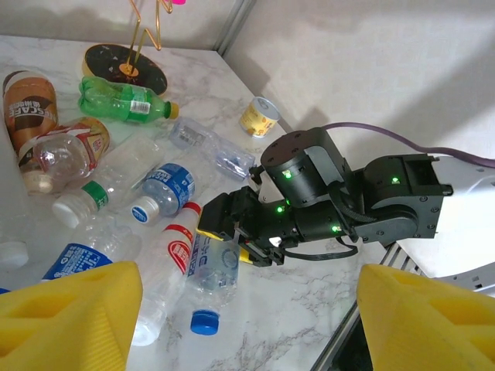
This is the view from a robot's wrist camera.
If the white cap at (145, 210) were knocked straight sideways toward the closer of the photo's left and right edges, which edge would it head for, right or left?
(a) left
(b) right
a
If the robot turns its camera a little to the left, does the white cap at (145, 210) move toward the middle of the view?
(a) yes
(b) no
a
